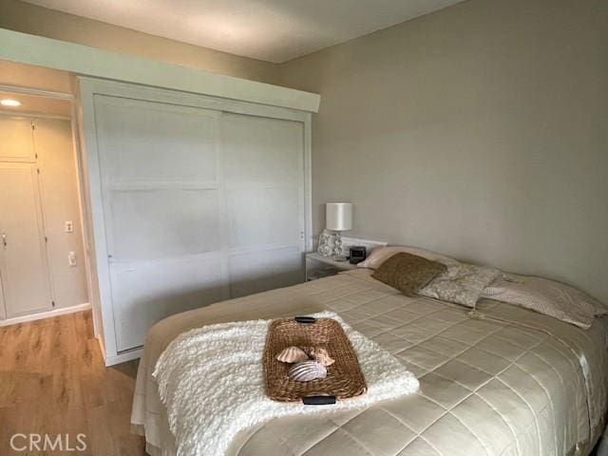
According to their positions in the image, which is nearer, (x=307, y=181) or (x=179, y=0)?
(x=179, y=0)

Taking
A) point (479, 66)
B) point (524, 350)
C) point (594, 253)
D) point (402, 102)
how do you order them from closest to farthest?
1. point (524, 350)
2. point (594, 253)
3. point (479, 66)
4. point (402, 102)

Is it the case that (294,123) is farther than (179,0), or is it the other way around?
(294,123)

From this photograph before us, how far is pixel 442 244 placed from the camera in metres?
2.71

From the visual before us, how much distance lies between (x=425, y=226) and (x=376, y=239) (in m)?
0.50

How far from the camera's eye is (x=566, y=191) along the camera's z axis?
2.08 m

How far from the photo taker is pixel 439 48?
8.51 ft

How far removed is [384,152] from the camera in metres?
3.03

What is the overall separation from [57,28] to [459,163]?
129 inches

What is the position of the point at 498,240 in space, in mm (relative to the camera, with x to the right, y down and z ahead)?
(1346, 89, 2395)

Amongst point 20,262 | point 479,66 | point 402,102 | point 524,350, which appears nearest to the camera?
point 524,350

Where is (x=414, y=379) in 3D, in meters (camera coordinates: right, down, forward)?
(0.39, 0.53, 1.21)

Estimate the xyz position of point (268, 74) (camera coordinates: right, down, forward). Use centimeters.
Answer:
(-41, -175, 394)

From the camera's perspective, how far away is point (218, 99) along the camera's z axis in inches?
119

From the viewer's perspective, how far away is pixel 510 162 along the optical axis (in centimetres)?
229

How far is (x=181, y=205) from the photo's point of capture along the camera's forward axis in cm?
294

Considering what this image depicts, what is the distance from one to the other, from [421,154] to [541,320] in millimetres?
1484

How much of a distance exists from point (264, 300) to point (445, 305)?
1.07 metres

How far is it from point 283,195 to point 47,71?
6.95 feet

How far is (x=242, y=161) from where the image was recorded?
10.7 ft

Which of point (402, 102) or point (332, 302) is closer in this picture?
point (332, 302)

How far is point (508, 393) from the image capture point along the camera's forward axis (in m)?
1.22

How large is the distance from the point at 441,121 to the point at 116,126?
8.03 ft
